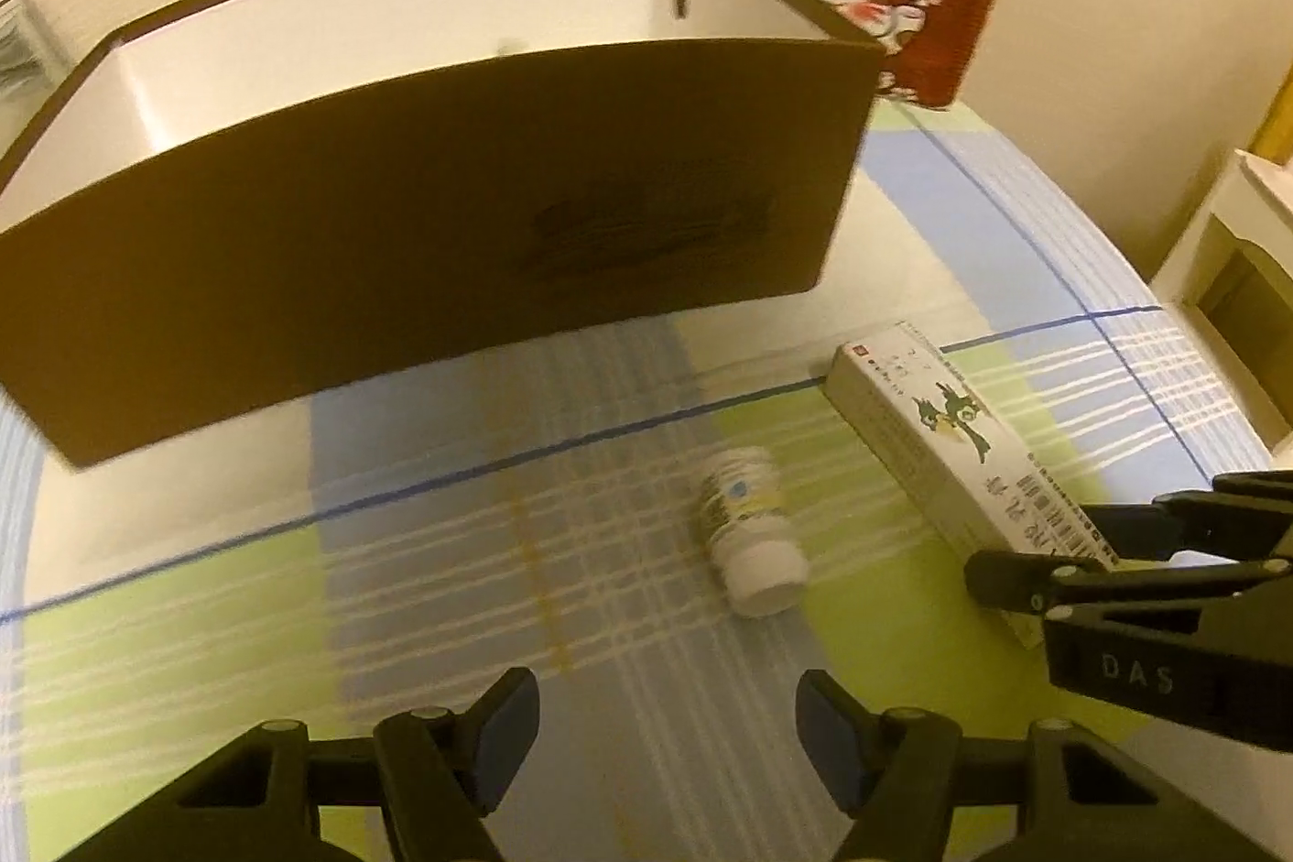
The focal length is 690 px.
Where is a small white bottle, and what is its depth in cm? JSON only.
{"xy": [755, 552], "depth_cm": 19.5}
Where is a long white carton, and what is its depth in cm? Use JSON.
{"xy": [963, 466], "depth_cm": 21.1}
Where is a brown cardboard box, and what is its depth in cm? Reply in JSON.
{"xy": [378, 156], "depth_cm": 16.3}
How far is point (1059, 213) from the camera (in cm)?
34.7
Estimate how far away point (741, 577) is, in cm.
19.5
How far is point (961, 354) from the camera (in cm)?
27.4
